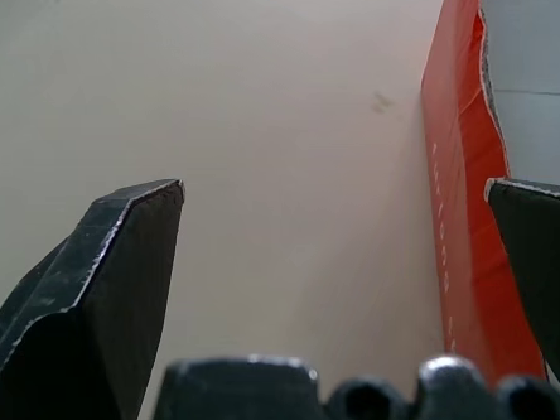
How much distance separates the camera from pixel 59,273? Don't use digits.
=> six centimetres
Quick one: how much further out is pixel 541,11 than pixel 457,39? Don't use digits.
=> four centimetres
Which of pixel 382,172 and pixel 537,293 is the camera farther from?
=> pixel 382,172
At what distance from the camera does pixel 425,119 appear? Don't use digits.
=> twenty-one centimetres
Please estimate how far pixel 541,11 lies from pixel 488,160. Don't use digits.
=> eleven centimetres
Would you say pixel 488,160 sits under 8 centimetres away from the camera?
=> nope
